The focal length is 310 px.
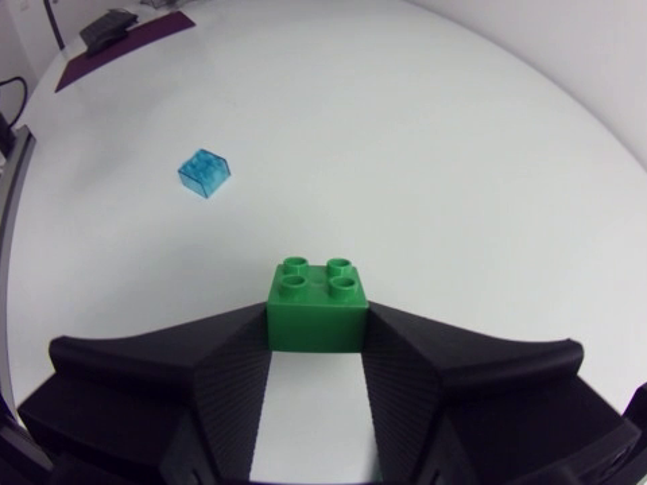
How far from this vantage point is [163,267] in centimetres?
20.8

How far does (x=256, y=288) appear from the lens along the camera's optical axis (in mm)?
201

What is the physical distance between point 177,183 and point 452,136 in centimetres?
27.5

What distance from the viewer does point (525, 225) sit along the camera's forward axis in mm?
229

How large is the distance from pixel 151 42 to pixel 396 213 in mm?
627

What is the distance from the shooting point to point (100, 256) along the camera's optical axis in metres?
0.211

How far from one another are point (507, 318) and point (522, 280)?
0.121 ft

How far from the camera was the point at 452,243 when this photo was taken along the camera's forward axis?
8.68 inches

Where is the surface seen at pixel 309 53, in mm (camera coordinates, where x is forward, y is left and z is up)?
(387, 20, 275)

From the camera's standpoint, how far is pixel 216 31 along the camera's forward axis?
0.465 m

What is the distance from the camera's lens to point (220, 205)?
0.780ft

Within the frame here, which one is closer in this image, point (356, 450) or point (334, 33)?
point (356, 450)

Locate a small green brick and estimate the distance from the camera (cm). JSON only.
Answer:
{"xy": [321, 303], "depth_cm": 9.8}

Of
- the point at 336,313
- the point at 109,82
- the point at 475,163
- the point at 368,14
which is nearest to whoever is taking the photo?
the point at 336,313

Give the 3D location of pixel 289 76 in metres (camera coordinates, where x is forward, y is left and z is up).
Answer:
(0.348, 0.044, 0.211)

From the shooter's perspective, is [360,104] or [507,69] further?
[507,69]

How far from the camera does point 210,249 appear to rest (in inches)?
8.53

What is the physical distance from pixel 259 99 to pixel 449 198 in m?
0.234
